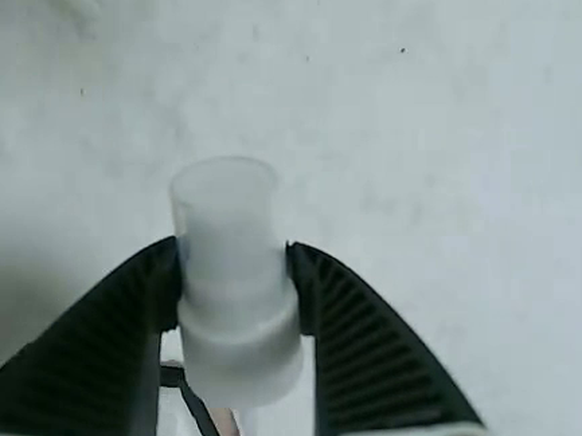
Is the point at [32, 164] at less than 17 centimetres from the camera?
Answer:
no
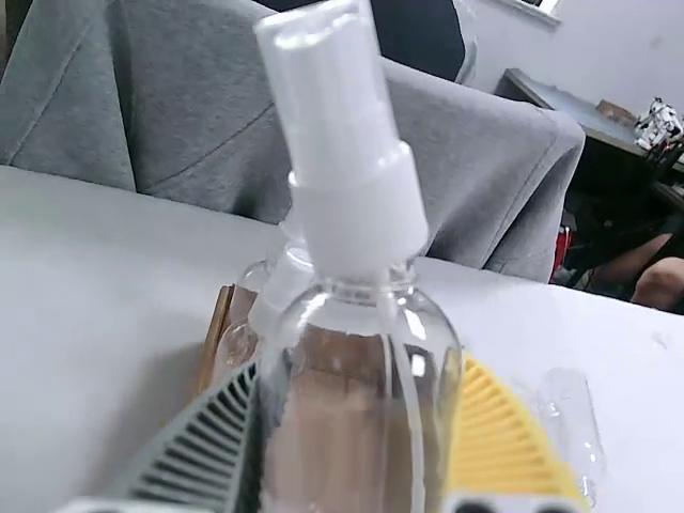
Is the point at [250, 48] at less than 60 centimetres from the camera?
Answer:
yes
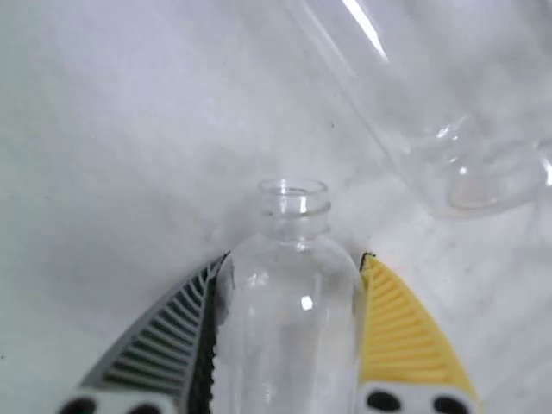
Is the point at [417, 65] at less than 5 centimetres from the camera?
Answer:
no
